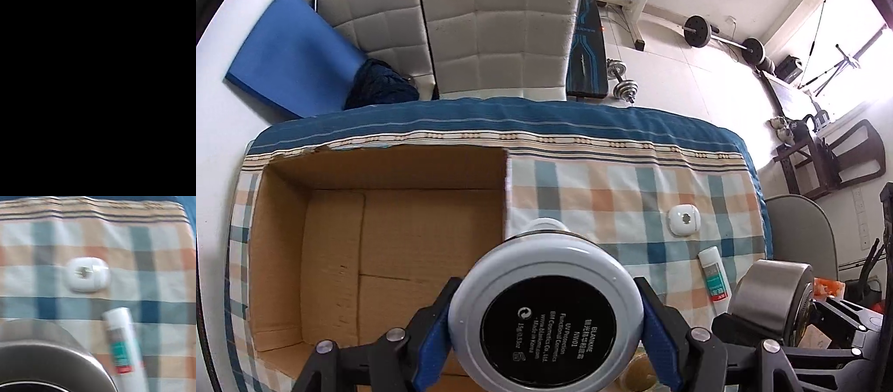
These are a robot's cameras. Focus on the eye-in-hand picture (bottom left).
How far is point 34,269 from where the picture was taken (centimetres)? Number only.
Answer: 29
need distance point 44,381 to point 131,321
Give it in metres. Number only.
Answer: 0.23
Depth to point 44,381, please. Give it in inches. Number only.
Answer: 3
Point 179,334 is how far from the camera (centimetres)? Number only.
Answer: 28
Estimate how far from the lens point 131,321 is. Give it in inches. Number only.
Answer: 11
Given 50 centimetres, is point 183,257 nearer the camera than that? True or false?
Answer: true
